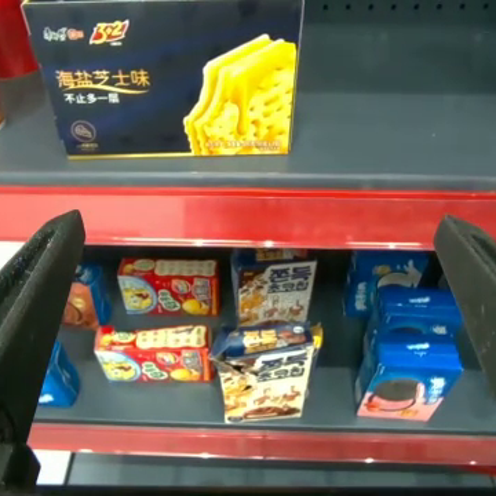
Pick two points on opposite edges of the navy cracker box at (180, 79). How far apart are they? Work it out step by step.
Real span ~ 15.7 cm
Endpoints: (44, 79), (295, 79)
Span in pixels = 295 - 44 = 251 px
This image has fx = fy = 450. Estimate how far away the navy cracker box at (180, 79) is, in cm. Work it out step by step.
Depth = focal length * real span / span in pixels = 450 * 15.7 / 251 = 28.1 cm
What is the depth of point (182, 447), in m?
0.617
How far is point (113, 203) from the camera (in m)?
0.312
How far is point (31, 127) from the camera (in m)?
0.356
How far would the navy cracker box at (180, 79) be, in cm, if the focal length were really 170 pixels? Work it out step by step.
Depth = focal length * real span / span in pixels = 170 * 15.7 / 251 = 10.6 cm
